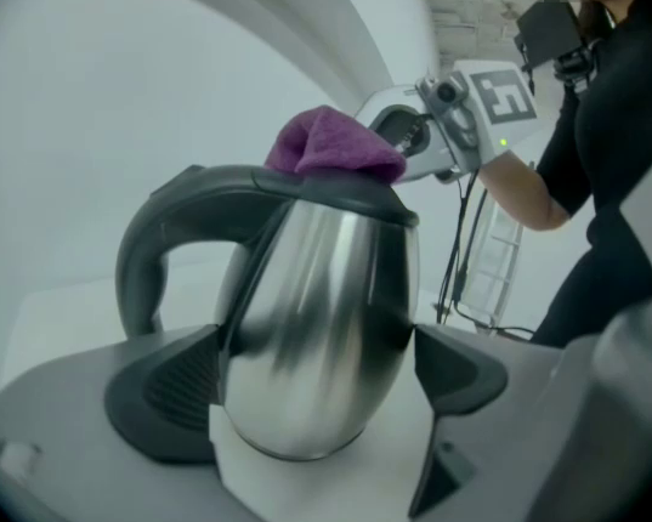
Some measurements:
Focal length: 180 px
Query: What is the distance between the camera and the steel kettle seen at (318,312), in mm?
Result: 68
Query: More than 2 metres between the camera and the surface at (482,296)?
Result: No.
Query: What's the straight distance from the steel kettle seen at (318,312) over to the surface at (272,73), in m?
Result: 0.503
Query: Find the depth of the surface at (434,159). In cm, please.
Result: 14.3
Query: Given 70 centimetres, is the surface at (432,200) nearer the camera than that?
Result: No.
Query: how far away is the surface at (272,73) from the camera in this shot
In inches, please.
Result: 10.9
